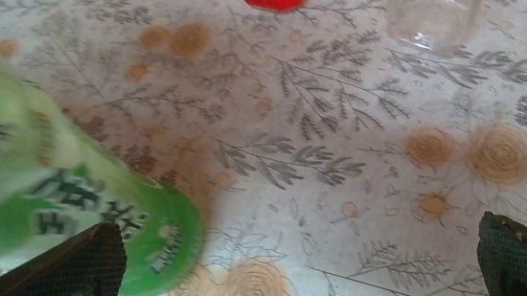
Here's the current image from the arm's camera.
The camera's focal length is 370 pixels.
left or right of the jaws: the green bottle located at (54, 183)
left
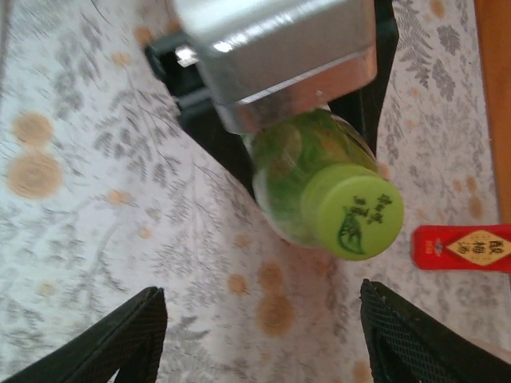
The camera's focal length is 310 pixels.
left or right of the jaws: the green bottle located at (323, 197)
right
